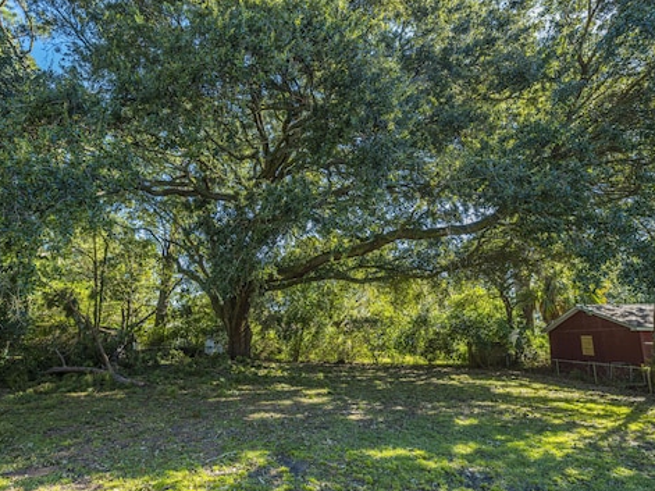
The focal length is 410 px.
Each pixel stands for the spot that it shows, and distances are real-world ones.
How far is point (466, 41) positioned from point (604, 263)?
5.05m

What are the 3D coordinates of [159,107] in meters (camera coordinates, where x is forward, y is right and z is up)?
(6.50, -2.72, 2.21)

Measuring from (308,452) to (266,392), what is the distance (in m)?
4.46

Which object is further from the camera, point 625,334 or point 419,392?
point 625,334

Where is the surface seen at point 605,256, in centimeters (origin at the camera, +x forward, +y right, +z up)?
(722, 441, -20)

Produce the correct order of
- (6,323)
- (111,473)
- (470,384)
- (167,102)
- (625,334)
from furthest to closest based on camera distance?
(625,334) → (470,384) → (6,323) → (167,102) → (111,473)

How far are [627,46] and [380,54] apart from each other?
14.1ft

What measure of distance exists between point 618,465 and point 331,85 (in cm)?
651

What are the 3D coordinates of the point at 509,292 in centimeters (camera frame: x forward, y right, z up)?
(1710, 701, -189)

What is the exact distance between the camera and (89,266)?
963 cm

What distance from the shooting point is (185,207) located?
29.6 feet

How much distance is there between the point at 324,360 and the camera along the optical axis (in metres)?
17.9

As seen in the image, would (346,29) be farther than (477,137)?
No

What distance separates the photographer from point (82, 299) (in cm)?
1039

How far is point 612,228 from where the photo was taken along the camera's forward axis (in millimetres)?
7303

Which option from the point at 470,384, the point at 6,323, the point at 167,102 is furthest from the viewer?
the point at 470,384

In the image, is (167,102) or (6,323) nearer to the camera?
(167,102)

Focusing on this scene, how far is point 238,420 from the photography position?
20.8ft

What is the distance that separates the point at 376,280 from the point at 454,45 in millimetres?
6969

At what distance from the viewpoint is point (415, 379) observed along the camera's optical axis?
41.5ft

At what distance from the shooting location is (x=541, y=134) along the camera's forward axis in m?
7.72

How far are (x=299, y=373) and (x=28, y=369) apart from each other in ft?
24.1

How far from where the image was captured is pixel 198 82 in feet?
21.2
